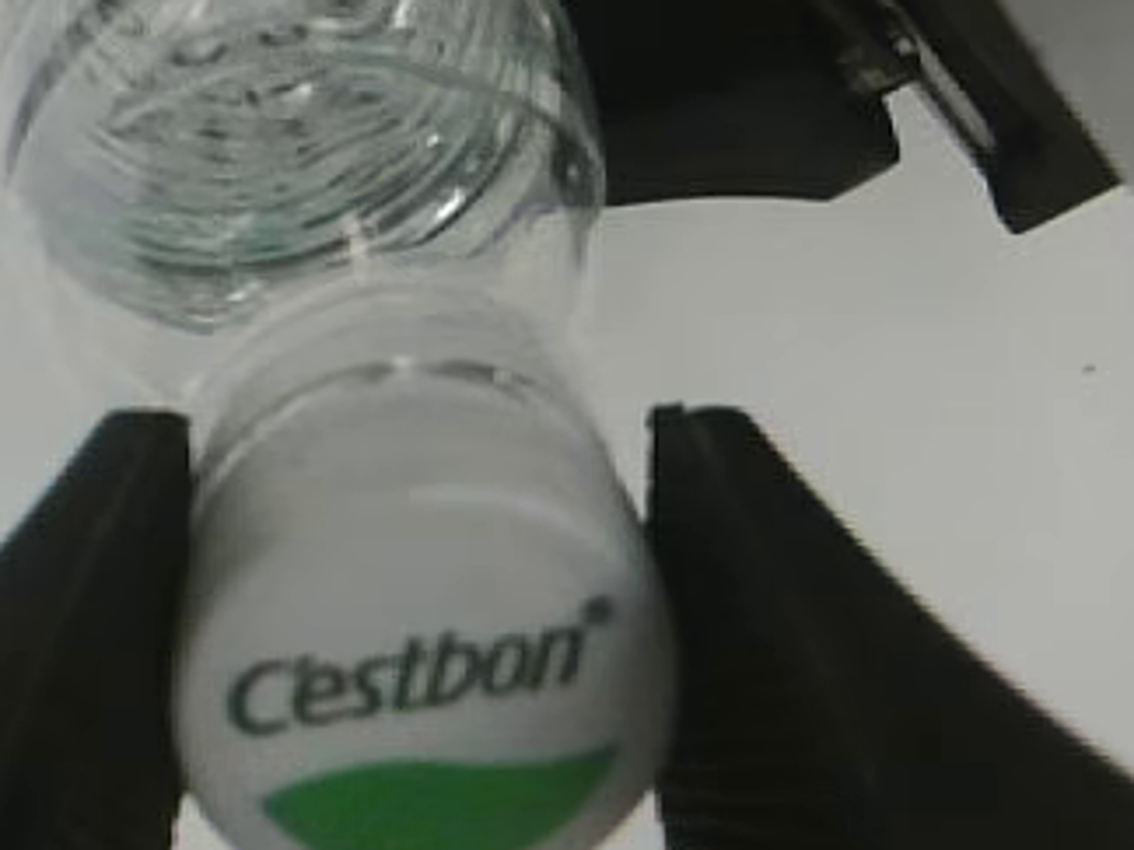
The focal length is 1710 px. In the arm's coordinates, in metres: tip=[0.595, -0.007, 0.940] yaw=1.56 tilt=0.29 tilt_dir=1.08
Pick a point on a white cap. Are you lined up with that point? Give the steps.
White cap: pixel (421, 683)
Spot straight below the gripper: (429, 555)
Error right in the image ≈ -0.005 m
Error up in the image ≈ 0.006 m, ignoring height (the point only appears below the landing spot because of the viewpoint)
Image right, in the arm's axes = (cos(yaw), sin(yaw)) = (cos(1.56), sin(1.56)) = (0.011, 1.000)
Image up, in the arm's axes = (-sin(yaw), cos(yaw)) = (-1.000, 0.011)
Move = error right × image right + error up × image up = -0.005 × (0.011, 1.000) + 0.006 × (-1.000, 0.011) = (-0.006, -0.005) m
Goal = tip + move = (0.595, -0.007) + (-0.006, -0.005) = (0.589, -0.012) m
Length of the move = √((-0.006)² + (-0.005)²) = 0.008 m
Lined up (within 0.02 m)? 0.008 < 0.02, so yes
